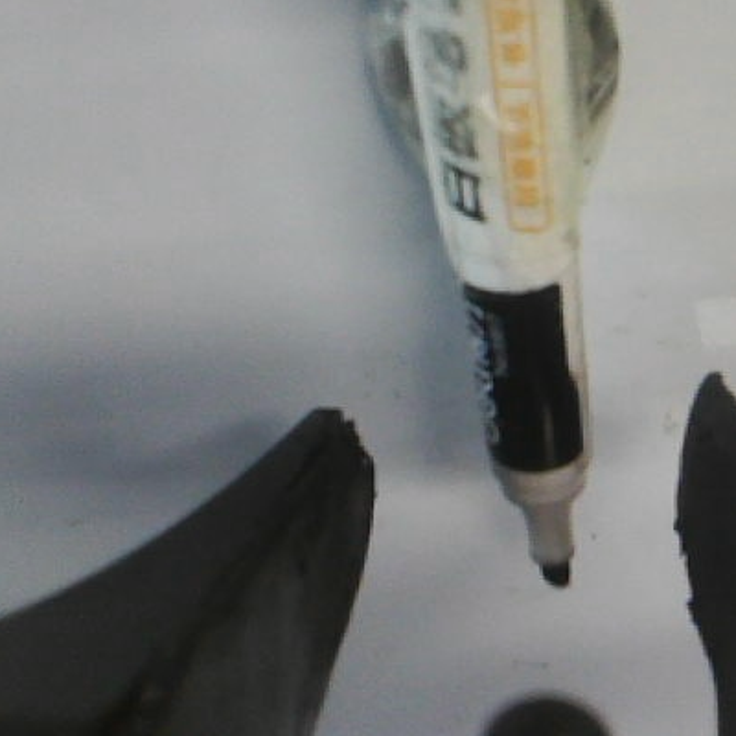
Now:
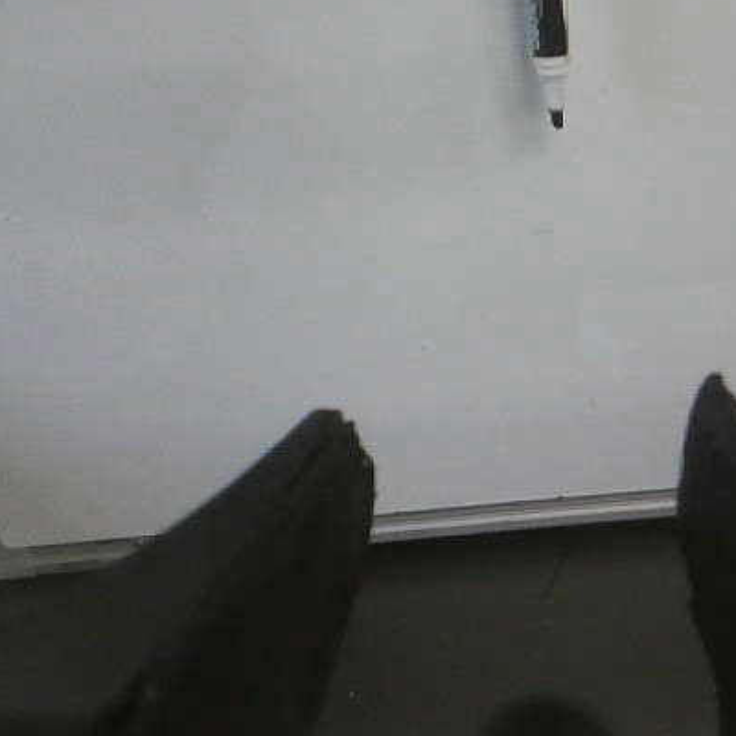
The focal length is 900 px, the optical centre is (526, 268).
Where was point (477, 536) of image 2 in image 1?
out of view
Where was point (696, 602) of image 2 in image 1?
on the gripper
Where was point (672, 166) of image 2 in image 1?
out of view
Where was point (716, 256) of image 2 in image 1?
out of view
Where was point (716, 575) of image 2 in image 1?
on the gripper
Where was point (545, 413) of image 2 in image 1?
out of view
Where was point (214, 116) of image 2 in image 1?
out of view
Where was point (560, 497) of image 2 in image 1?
out of view
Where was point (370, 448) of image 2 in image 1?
out of view
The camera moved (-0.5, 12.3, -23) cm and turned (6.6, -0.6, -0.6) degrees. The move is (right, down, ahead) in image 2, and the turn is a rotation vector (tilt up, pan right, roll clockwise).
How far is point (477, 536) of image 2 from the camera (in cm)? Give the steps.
In image 1: out of view, so can't triangulate
Estimated depth: about 48.6 cm
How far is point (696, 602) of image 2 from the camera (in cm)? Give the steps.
In image 1: it moves with the camera, so can't triangulate
Estimated depth: about 10.8 cm
